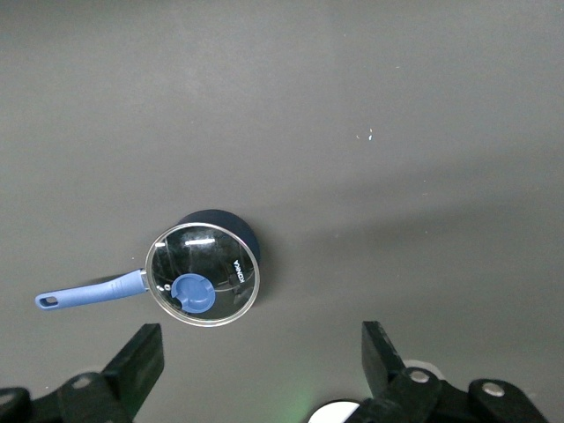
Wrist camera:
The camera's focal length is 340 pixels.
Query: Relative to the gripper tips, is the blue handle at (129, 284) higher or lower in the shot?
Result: higher
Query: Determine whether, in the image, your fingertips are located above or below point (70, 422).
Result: above
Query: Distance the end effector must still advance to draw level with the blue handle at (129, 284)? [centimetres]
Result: 36.3 cm
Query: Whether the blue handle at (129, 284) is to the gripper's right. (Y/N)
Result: N
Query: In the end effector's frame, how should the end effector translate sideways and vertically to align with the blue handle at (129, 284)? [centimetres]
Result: left: 23.3 cm / down: 7.8 cm
